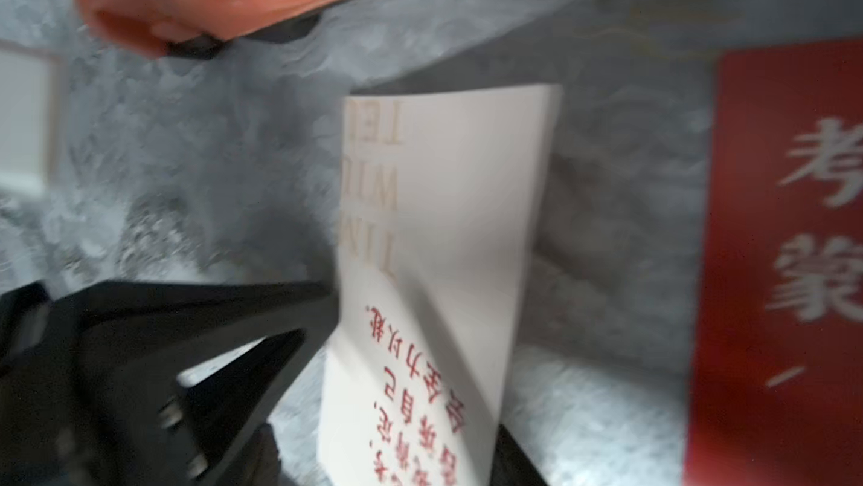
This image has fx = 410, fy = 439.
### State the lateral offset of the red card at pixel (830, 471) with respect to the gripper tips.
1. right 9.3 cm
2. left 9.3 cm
1

